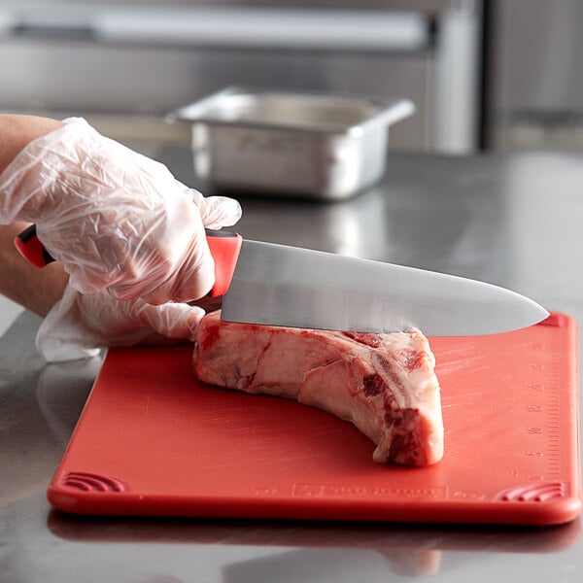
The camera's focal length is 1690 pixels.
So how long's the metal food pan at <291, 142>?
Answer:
19.0 cm
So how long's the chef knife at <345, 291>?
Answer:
33.1 cm
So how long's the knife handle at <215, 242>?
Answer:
13.6 cm
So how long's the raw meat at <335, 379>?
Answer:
15.2 cm
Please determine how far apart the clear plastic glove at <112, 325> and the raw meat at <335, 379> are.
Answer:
17.6 cm
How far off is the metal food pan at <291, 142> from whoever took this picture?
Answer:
141.1 cm
